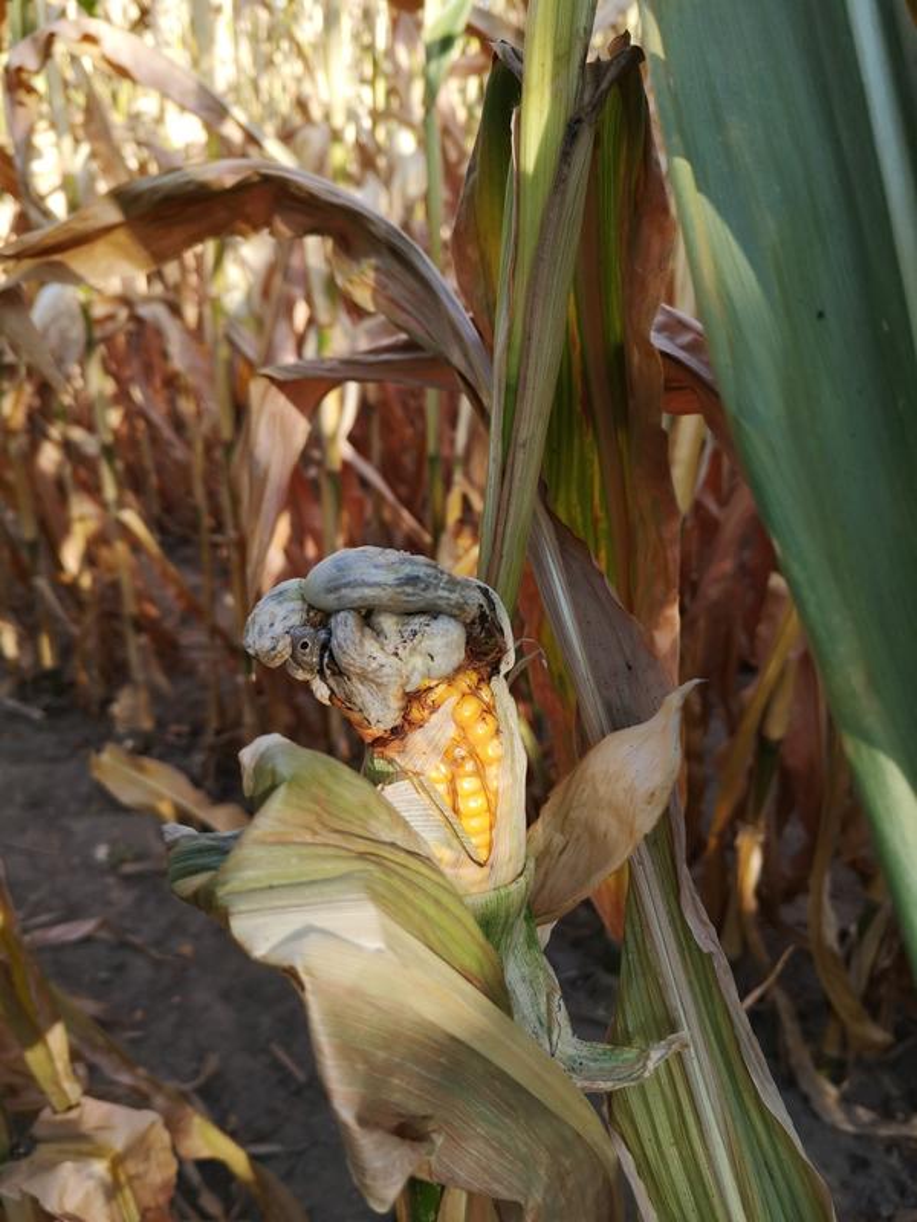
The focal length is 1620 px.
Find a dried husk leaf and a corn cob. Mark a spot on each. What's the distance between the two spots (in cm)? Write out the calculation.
Dried husk leaf: at (605, 810), depth ≈ 58.8 cm
Corn cob: at (459, 753), depth ≈ 56.4 cm
Offset across the image ≈ 5.8 cm
Depth offset = 58.8 − 56.4 = 2.4 cm
Distance = √(offset across the image² + depth offset²) = √(5.8² + 2.4²) = 6.3 cm
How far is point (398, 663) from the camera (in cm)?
53.3
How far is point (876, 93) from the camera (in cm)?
49.2
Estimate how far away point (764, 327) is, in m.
0.477
